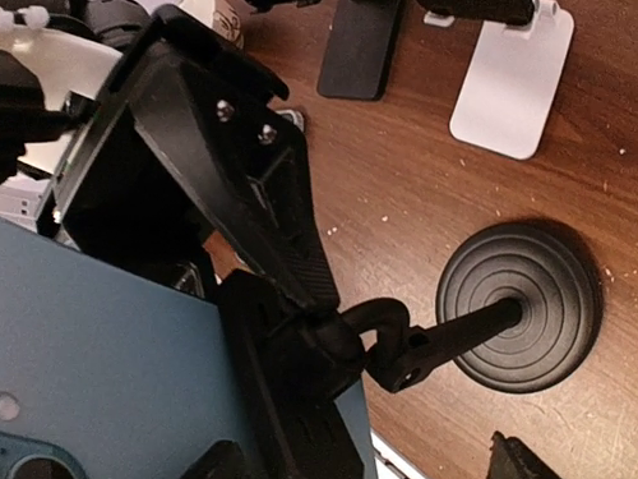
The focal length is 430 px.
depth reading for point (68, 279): 0.088 meters
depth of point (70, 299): 0.086 meters
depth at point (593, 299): 0.216 meters
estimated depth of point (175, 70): 0.106 meters
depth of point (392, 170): 0.329 meters
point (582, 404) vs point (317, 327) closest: Point (317, 327)
